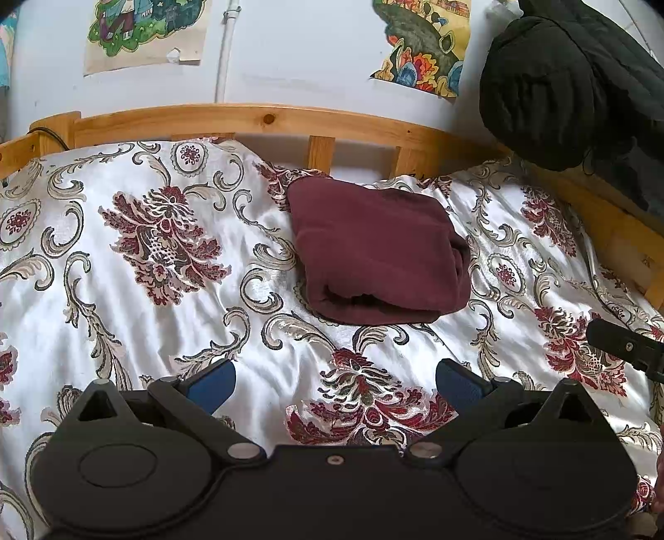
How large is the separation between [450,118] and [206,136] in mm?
576

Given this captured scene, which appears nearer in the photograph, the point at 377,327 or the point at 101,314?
the point at 101,314

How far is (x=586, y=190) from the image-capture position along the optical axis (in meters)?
0.517

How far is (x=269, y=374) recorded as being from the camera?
27.3 cm

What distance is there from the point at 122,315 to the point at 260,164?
1.209 feet

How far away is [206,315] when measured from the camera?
302mm

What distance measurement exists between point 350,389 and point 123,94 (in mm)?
656

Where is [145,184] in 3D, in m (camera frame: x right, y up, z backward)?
(-0.259, 0.137, -0.348)

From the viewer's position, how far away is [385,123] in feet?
1.855

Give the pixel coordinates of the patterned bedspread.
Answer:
[123, 332]

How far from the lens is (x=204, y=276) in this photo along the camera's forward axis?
0.342 meters

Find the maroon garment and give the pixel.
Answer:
(373, 254)

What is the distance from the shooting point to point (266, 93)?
526 mm

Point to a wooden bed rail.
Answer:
[266, 120]

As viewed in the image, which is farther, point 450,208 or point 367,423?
point 450,208

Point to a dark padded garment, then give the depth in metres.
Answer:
[552, 92], 0.341 metres

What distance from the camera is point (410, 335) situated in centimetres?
35.1

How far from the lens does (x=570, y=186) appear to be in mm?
556

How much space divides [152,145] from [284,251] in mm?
279

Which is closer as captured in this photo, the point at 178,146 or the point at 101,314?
the point at 101,314

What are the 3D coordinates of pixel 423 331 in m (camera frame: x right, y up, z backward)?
(0.104, -0.055, -0.358)
